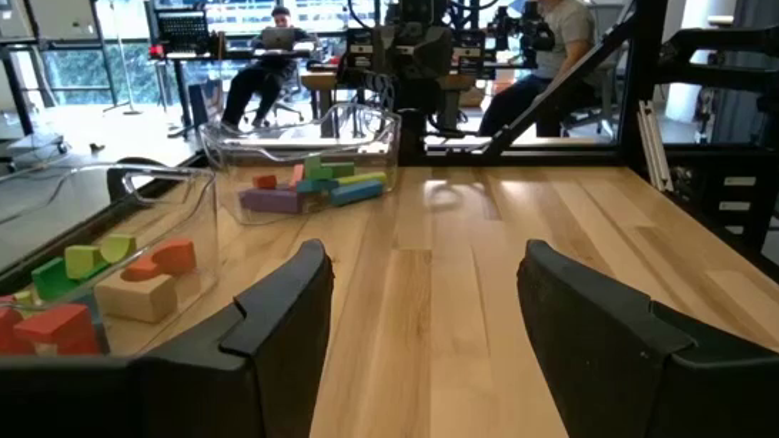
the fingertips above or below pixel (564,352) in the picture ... Above.
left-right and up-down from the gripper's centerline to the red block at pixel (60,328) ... 22 centimeters to the left, 13 centimeters down.
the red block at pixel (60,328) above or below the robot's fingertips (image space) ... Below.
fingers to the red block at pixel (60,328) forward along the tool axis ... 15 centimeters.
